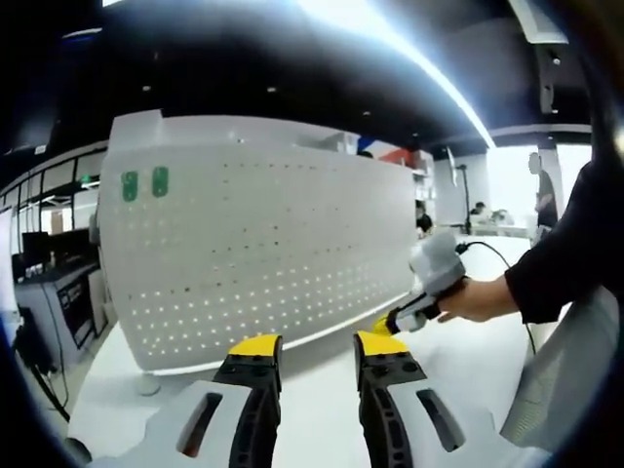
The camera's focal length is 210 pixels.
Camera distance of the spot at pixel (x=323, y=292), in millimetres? 392 millimetres.
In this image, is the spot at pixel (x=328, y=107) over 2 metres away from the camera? Yep.
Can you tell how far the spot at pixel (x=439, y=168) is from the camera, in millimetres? 4710 millimetres.
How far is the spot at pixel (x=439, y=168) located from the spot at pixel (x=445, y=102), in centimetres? 258.3 centimetres.
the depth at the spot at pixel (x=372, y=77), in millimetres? 2005 millimetres.
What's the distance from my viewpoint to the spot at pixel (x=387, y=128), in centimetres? 336.3 centimetres.
